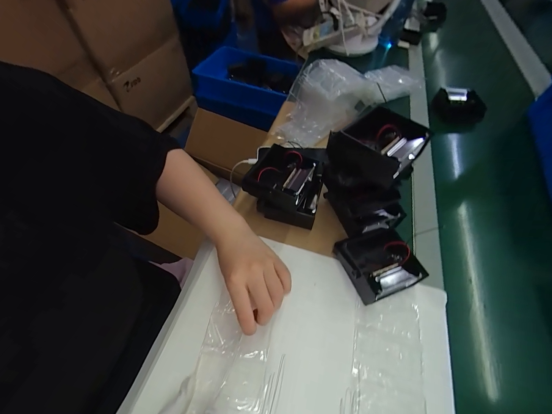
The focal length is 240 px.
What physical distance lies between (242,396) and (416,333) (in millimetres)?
229

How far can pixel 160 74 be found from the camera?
1560mm

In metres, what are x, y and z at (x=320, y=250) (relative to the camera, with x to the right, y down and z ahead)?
(0.068, 0.066, 0.375)

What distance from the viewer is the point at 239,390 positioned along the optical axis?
27.7 centimetres

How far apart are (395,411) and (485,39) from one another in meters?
1.293

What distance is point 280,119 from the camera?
55.8 centimetres

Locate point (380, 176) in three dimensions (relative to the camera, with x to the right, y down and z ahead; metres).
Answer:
(0.130, -0.038, 0.305)

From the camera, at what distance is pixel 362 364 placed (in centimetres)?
29.6

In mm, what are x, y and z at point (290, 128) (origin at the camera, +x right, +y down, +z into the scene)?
(33, -172, 537)

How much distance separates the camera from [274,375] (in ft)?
0.932

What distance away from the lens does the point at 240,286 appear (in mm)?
277

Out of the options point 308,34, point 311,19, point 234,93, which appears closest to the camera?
point 308,34

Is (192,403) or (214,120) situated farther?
(214,120)

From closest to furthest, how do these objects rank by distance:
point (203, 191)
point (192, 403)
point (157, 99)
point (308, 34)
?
point (192, 403), point (203, 191), point (308, 34), point (157, 99)

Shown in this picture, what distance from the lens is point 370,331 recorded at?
314 millimetres

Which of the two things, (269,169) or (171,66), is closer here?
(269,169)

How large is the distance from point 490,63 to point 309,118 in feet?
3.560

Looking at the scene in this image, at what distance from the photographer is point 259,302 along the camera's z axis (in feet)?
0.888

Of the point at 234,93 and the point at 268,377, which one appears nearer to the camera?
the point at 268,377

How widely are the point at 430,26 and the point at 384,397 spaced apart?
1385 millimetres

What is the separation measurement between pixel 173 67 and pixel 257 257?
1809mm

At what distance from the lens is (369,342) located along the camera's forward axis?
0.307 meters

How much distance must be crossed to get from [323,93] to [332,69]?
5.3 centimetres
